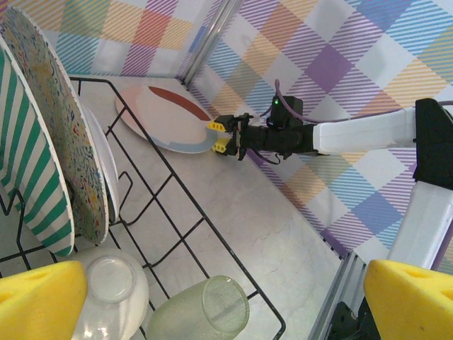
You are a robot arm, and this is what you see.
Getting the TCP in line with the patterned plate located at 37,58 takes 7 inches left and 2 inches up.
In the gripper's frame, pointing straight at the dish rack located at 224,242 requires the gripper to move down.
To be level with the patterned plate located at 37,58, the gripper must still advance 8 inches.
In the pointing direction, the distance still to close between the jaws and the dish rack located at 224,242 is 8 inches.
